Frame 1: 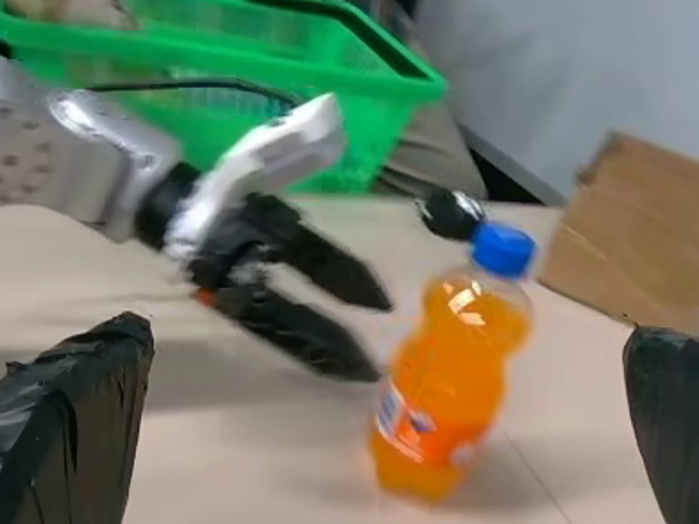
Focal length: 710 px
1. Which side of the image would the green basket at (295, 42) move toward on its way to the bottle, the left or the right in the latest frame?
Right
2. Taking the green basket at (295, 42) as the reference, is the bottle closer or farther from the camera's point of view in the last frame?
Closer
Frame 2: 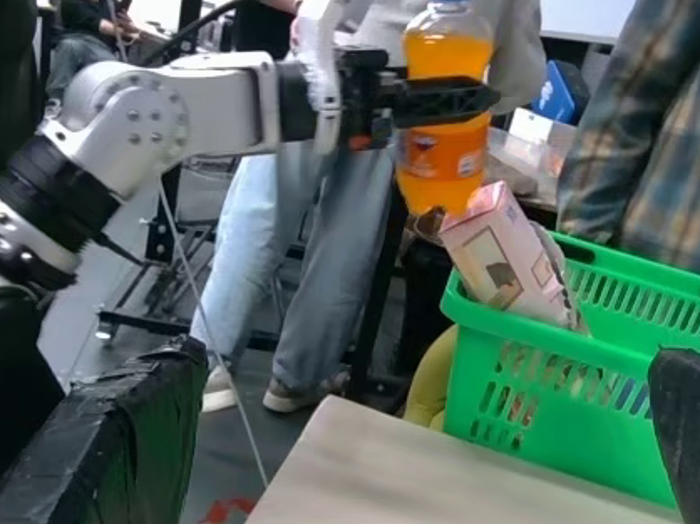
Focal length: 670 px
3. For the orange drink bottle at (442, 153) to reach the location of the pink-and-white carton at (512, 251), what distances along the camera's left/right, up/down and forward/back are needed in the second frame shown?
Right: 60 millimeters, down: 62 millimeters and forward: 59 millimeters
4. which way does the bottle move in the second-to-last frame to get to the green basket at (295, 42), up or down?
Up
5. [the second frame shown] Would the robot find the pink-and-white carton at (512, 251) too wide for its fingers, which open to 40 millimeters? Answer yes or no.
Yes
